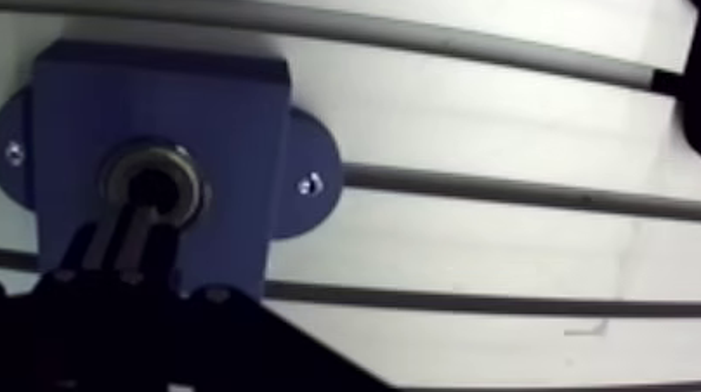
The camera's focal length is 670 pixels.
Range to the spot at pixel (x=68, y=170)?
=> 7 in
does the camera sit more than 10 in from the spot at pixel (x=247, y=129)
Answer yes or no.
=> No
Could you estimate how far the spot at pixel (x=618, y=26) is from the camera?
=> 8 in
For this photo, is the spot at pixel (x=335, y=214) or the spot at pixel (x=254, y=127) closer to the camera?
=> The spot at pixel (x=254, y=127)
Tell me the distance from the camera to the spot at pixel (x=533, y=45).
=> 9 in
